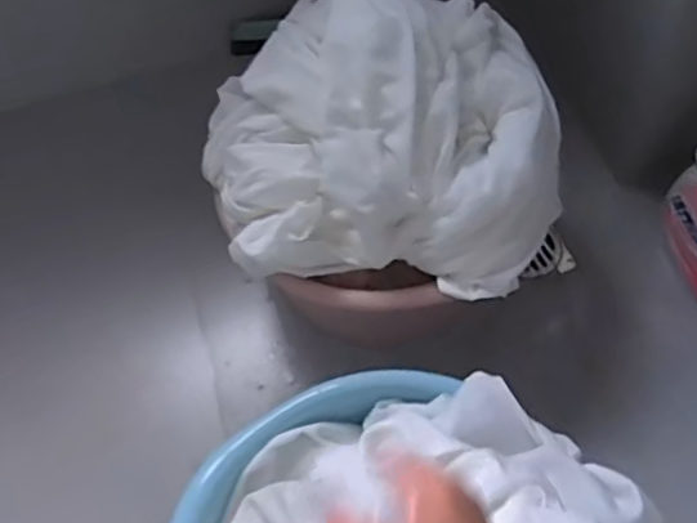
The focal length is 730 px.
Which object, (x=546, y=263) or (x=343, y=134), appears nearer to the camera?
(x=343, y=134)

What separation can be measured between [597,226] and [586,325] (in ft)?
0.399

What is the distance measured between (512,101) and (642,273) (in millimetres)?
343

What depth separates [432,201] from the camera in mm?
626

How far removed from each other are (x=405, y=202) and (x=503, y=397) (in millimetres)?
177

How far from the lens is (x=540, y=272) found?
90.2 cm

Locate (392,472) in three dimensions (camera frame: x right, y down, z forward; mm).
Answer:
(20, 91, 330)

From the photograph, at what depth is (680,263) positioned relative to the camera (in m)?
0.851

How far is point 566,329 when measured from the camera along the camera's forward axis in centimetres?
89.4

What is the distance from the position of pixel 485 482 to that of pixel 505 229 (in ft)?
0.763

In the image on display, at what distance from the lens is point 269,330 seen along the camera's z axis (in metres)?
0.879

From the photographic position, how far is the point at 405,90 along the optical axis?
602 mm

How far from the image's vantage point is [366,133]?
60.5cm

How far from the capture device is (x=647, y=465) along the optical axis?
844 millimetres

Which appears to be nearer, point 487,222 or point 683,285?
point 487,222

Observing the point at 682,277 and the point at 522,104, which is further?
the point at 682,277

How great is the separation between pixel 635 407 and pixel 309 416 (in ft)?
1.406

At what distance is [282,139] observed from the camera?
2.168 feet

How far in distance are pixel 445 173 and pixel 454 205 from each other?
29 mm

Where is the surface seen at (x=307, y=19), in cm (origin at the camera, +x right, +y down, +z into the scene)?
(-3.8, -22.1, 65.3)

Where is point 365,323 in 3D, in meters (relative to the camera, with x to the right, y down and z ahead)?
(0.021, 0.075, 0.907)

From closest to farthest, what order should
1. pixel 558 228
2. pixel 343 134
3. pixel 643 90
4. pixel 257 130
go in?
1. pixel 343 134
2. pixel 257 130
3. pixel 643 90
4. pixel 558 228

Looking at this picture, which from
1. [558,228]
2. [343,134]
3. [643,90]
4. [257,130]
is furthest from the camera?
[558,228]
